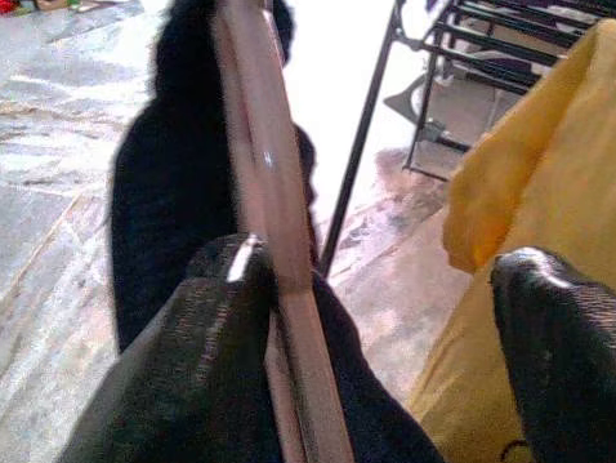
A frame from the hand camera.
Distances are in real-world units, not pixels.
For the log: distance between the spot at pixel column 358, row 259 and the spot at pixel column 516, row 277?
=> 100.5 centimeters.
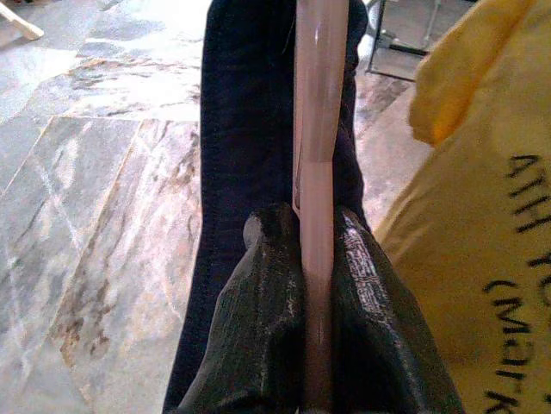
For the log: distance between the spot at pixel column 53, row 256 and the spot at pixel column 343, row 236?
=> 100.0 centimeters.
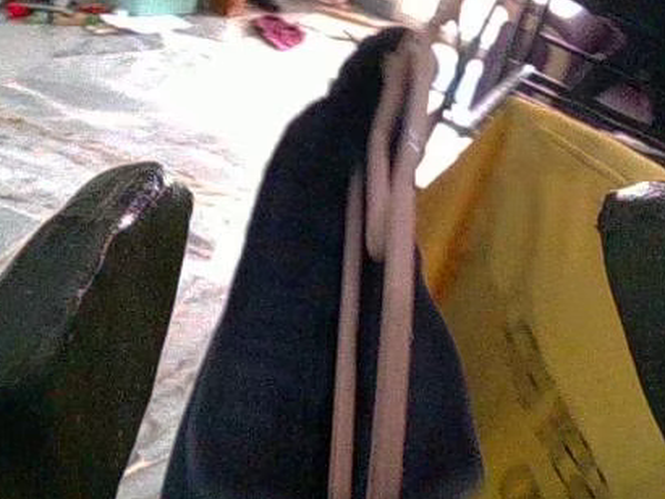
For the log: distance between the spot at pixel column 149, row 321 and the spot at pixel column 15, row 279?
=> 1.9 centimeters.
